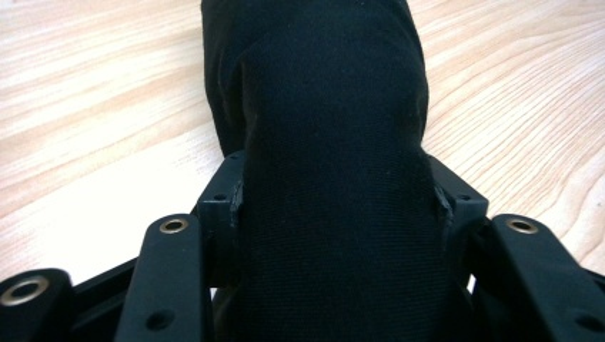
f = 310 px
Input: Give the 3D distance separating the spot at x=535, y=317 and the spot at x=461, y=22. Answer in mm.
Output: About 270 mm.
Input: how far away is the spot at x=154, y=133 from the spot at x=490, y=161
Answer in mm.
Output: About 200 mm.
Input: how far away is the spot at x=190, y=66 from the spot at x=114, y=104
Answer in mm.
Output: About 53 mm.
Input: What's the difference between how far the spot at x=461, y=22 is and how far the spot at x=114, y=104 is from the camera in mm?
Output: About 67 mm.
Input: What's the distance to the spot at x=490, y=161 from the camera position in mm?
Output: About 186 mm.
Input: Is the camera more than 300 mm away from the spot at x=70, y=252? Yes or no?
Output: No.
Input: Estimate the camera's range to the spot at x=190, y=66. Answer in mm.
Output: About 207 mm.
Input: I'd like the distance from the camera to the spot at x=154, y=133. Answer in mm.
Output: About 179 mm.
